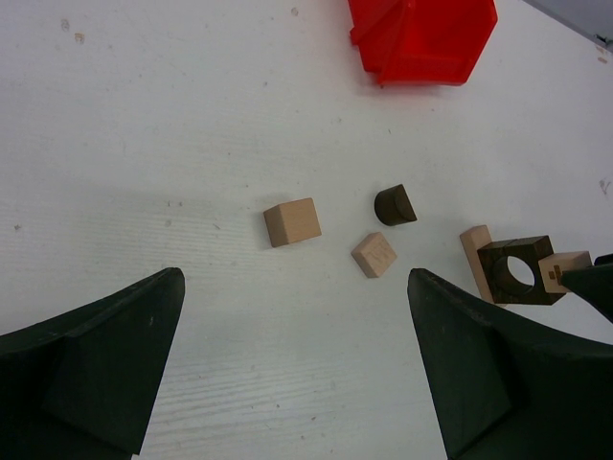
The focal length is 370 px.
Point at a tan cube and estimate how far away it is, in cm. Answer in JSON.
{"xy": [374, 254], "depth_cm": 33.0}
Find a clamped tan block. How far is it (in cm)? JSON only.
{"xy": [556, 264], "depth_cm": 33.9}
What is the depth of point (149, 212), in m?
0.255
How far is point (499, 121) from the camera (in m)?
0.473
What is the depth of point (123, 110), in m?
0.255
